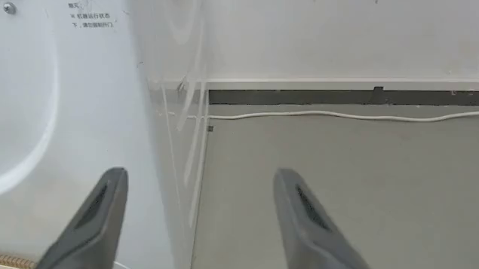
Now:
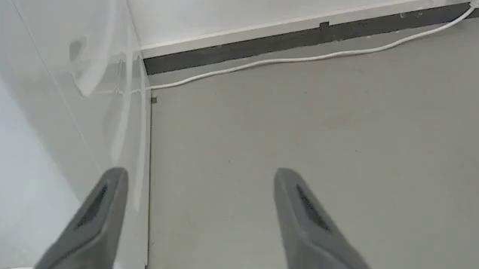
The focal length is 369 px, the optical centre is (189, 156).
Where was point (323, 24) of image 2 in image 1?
[377, 88]
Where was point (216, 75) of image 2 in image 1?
[270, 116]
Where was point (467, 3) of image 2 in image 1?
out of view
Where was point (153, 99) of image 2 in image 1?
[210, 128]
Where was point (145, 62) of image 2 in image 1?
[210, 92]
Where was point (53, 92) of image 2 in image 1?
[166, 129]
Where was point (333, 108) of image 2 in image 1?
[375, 167]
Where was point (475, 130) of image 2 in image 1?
out of view
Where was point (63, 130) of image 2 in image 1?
[166, 159]
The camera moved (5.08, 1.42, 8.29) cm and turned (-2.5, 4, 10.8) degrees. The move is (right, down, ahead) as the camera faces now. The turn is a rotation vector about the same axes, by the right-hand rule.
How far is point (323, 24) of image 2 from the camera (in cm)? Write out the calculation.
Match in image 1: (377, 88)
Lens distortion: small
With the camera's turn undone = (377, 88) rotated by (2.5, -4, -10.8) degrees = (331, 43)
Disparity in y = 43 - 24 = 19 px
Pixels from centre = 43 - 156 = -113 px
Depth = (focal length * move down - pixels from centre * move ahead) / disparity = (369 * 1.42 - (-113) * 8.29) / 19 = (523.98 - (-936.77)) / 19 = 1460.75 / 19 = 76.9 cm
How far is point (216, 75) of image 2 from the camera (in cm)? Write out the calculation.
Match in image 1: (270, 116)
Lens distortion: small
With the camera's turn undone = (270, 116) rotated by (2.5, -4, -10.8) degrees = (234, 88)
Disparity in x = 234 - 216 = 18 px
Pixels from centre = 234 - 189 = 45 px
Depth = (focal length * move right - pixels from centre * move ahead) / disparity = (369 * 5.08 - 45 * 8.29) / 18 = (1874.52 - 373.05) / 18 = 1501.47 / 18 = 83.4 cm
